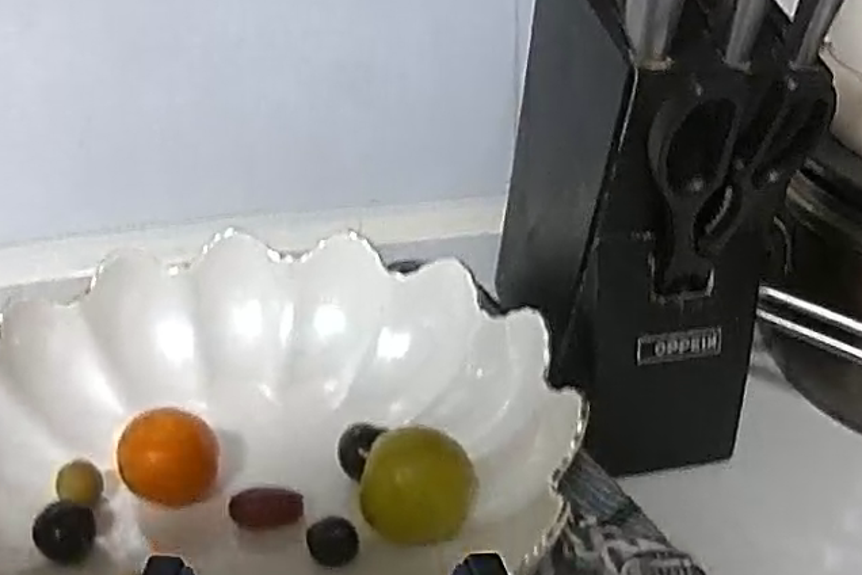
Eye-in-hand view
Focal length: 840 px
Query: How wide is the green fruit at [419, 480] from the gripper's point of view? Answer in a sentence.
Result: To fit around the green fruit at [419, 480], the fingers should spread 0.045 m.
Query: what is distance of the black knife block to the camera
Answer in a sentence.
Result: The range from the camera to the black knife block is 0.271 m.
Query: In three-dimensional space, how far apart are the green fruit at [419, 480] and the black knife block at [652, 174]? Answer in a sentence.
Result: The straight-line distance between the green fruit at [419, 480] and the black knife block at [652, 174] is 0.144 m.
